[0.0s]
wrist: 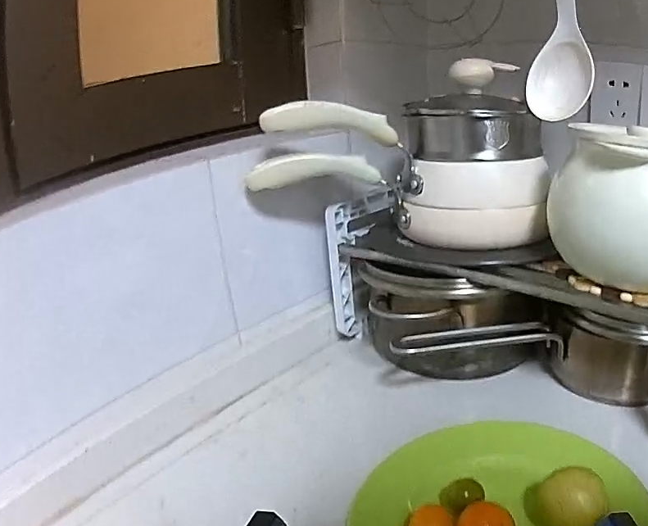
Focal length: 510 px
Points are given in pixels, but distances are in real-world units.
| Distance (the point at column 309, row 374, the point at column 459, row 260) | 21.2 cm |
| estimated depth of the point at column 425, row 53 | 54.9 cm |
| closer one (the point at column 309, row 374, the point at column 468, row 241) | The point at column 468, row 241 |
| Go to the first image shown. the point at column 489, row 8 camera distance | 50.0 cm |
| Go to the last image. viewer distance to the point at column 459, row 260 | 45.4 cm |
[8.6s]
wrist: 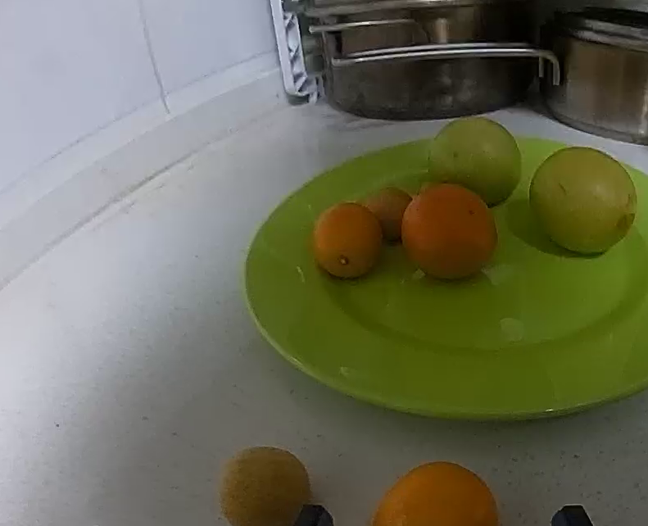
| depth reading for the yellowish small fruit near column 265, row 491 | 13.2 cm |
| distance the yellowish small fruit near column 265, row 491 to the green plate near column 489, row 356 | 9.0 cm |
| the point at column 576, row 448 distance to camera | 14.0 cm |
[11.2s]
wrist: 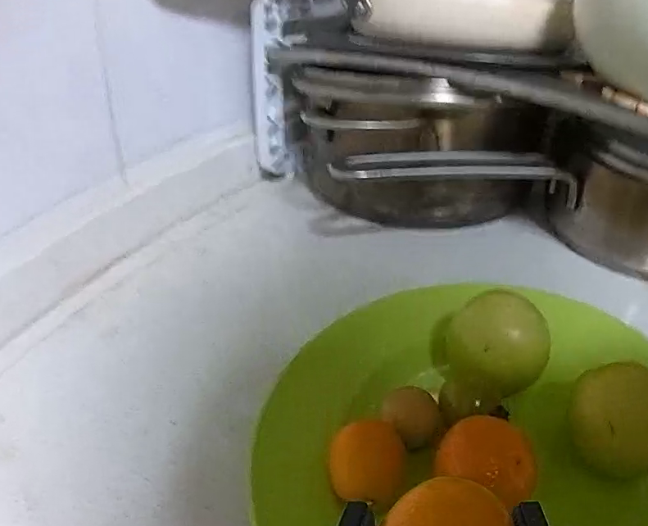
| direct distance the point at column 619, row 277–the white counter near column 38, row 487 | 38.9 cm |
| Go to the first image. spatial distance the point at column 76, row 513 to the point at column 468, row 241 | 44.7 cm |
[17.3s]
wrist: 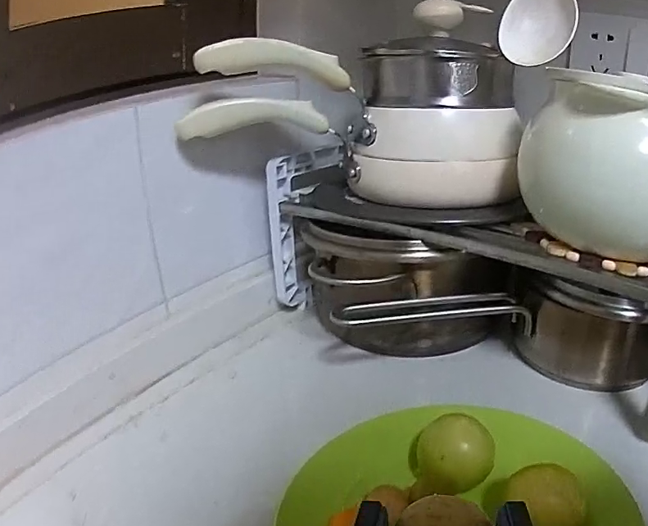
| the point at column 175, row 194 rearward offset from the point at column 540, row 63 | 8.9 cm |
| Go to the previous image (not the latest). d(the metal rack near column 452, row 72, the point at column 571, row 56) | 9.1 cm |
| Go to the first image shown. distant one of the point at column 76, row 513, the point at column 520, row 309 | The point at column 520, row 309 |
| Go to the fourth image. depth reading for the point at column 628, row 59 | 41.5 cm |
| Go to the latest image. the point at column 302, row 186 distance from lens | 51.1 cm |
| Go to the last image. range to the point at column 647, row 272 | 29.6 cm |
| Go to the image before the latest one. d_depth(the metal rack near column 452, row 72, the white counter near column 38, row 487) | 8.3 cm |
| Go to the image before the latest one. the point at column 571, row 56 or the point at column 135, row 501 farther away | The point at column 571, row 56 |
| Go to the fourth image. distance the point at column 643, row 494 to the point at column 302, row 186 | 41.2 cm |
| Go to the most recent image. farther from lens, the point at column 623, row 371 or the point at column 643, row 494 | The point at column 623, row 371 |
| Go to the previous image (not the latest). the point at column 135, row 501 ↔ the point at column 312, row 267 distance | 19.1 cm |
